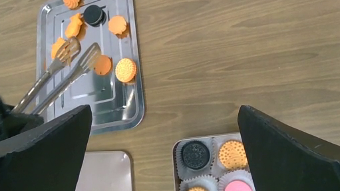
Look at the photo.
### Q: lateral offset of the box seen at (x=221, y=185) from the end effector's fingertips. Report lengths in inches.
Roughly 3.7 in right for the box seen at (x=221, y=185).

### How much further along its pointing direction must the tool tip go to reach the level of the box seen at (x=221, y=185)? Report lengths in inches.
Roughly 1.9 in.

